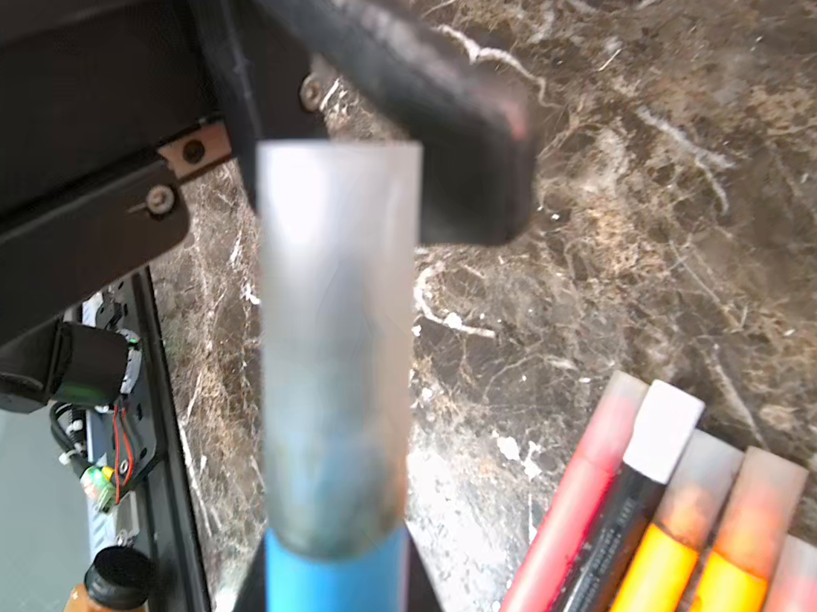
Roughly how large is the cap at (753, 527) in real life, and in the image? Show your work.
Real span ≈ 3.6 cm
Edges: (739, 567), (778, 457)
Span in pixels = sqrt((778 - 739)^2 + (567 - 457)^2) = 117 px
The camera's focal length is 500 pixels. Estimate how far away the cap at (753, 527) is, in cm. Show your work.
Distance = focal length * real span / span in pixels = 500 * 3.6 / 117 = 15.4 cm
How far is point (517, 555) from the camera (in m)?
0.213
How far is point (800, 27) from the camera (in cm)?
20.1
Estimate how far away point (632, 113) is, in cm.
23.5
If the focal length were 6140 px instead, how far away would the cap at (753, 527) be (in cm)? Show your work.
Distance = focal length * real span / span in pixels = 6140 * 3.6 / 117 = 188.9 cm
